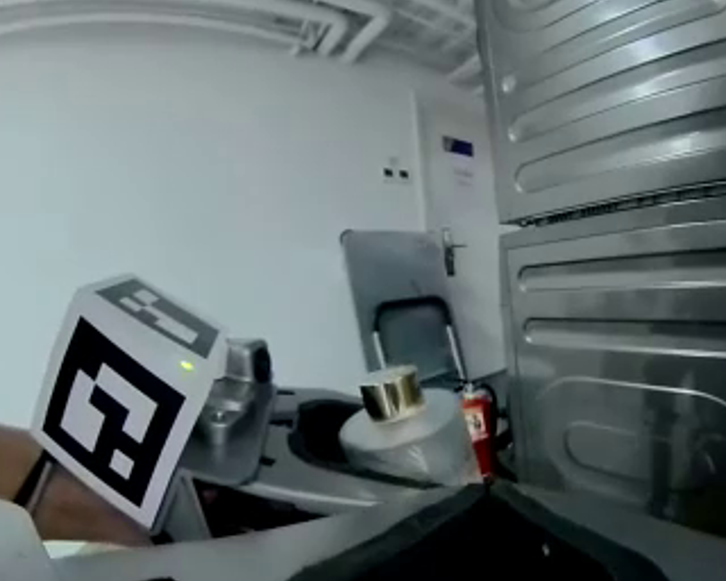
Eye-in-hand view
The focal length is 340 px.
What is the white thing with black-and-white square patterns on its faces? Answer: A cube with fiducial markers
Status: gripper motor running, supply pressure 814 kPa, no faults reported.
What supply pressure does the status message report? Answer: 814 kPa
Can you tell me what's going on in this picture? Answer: A tilted wrist or gripper camera view shows a marker cube near someone's arm, a gold-capped container and a red extinguisher, with large metal panels on the right and a white wall and door behind.
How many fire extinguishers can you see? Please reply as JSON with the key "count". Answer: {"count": 1}
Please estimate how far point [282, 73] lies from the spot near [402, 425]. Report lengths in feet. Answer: About 7.3 feet apart.
